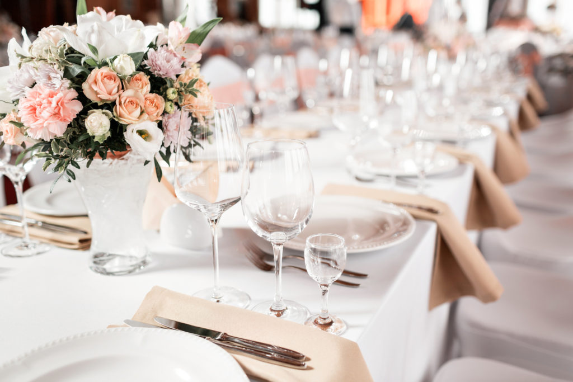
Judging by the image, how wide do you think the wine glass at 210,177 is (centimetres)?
8 cm
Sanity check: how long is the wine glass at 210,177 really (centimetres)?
24 cm
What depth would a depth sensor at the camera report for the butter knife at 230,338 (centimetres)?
87 cm
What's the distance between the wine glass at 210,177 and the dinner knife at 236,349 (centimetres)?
21 cm
